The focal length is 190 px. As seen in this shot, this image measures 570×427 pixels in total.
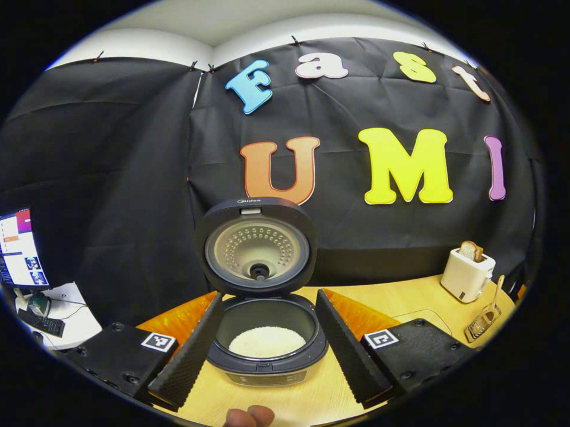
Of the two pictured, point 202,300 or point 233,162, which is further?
point 233,162

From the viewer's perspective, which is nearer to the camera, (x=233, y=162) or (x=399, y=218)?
(x=399, y=218)

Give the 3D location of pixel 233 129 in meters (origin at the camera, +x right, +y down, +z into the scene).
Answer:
(-0.226, -0.435, 0.753)

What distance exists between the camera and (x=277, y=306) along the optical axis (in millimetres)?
352

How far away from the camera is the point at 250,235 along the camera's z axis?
12.76 inches

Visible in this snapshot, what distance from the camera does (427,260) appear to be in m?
0.543

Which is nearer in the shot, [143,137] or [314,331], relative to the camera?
[314,331]

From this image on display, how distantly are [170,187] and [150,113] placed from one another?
1.416ft

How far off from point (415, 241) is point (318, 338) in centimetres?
51.6

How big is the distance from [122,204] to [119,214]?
0.048 meters

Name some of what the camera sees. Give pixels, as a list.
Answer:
- monitor (15,247)
- rice cooker (267,362)

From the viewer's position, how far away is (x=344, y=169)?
1.976ft

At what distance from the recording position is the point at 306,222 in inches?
12.06

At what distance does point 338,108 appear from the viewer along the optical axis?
0.568 meters

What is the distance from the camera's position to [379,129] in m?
0.522

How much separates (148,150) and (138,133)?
11.5 centimetres

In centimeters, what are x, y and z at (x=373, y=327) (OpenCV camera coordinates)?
(5.3, 7.3, 8.0)

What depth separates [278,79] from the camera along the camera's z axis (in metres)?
0.636
